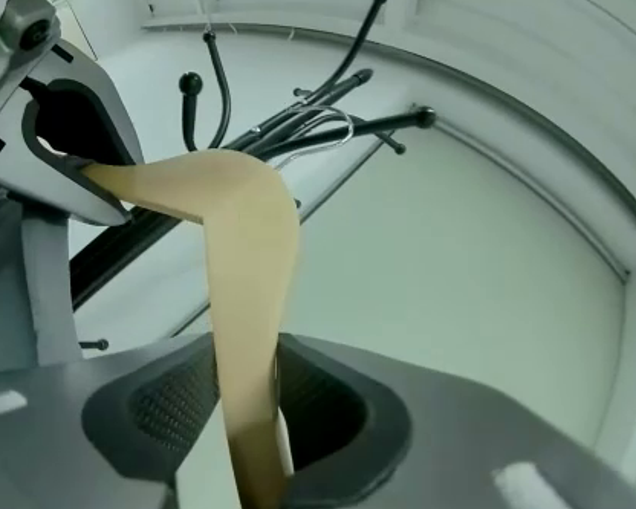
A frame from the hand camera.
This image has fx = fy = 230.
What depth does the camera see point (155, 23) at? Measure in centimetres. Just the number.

176.2

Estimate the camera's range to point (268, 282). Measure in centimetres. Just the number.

10.2

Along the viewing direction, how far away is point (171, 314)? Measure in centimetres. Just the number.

59.9

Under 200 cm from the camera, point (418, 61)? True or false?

true

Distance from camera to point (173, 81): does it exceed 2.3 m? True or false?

false

